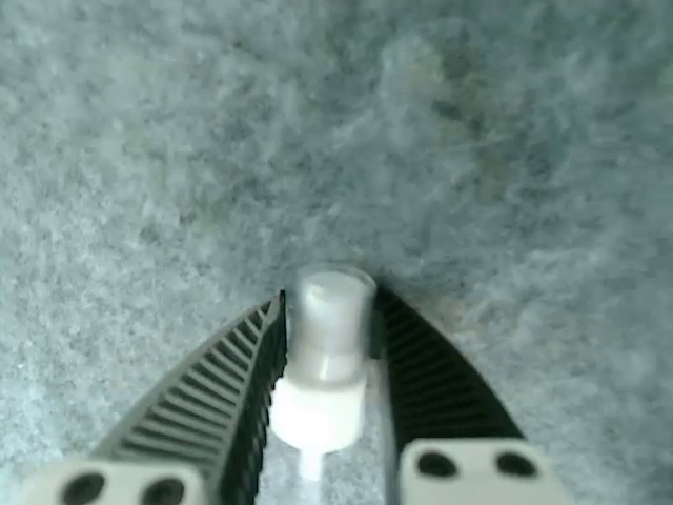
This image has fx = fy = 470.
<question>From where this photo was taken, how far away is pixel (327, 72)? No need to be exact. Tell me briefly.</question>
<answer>10 cm, roughly.</answer>
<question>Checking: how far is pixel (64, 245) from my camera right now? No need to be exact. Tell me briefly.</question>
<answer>Its depth is about 13 cm.</answer>
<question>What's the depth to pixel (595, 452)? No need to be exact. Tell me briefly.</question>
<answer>The depth is 13 cm.</answer>
